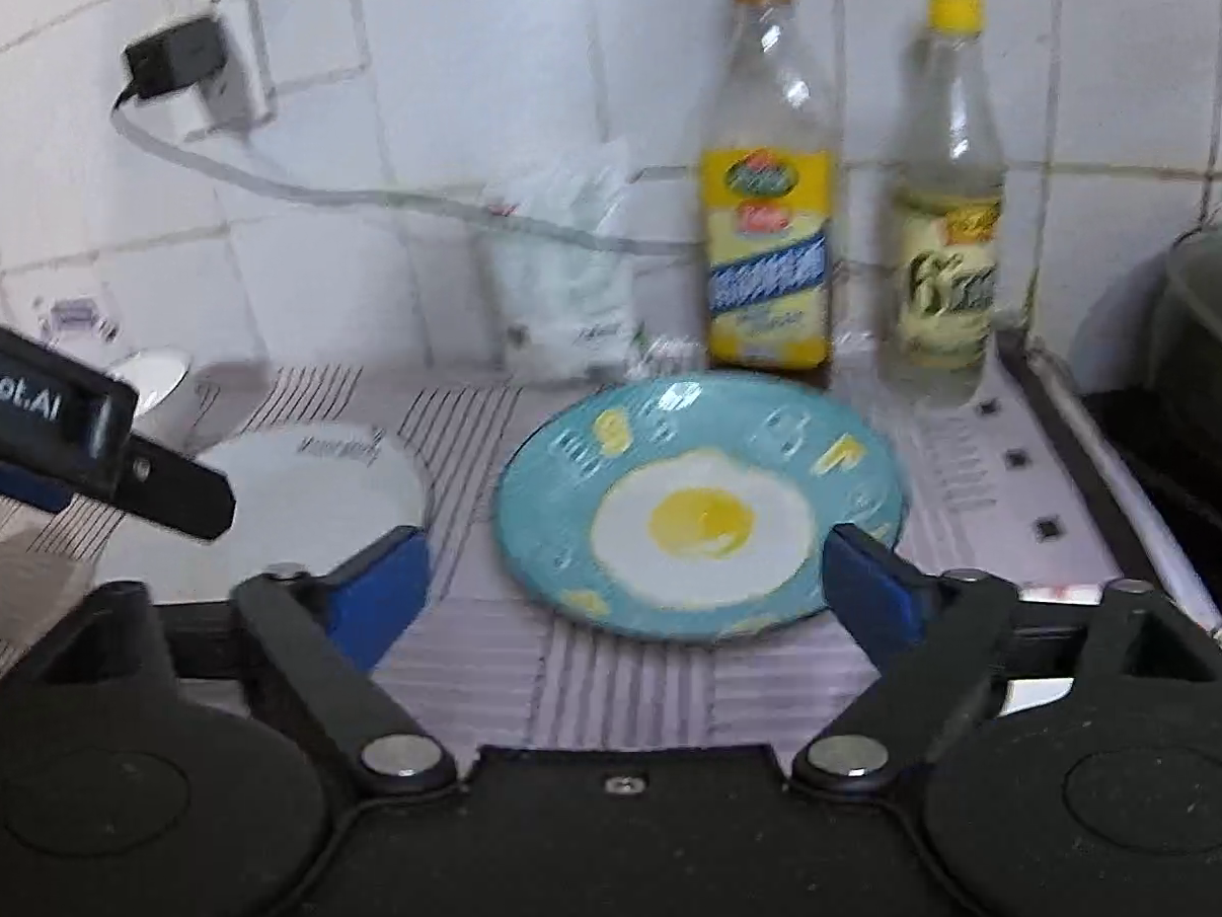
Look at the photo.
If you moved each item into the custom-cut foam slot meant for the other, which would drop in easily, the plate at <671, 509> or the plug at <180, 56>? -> the plug
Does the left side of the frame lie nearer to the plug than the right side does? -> yes
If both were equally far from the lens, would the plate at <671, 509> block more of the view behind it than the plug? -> yes
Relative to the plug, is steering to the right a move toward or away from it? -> away from
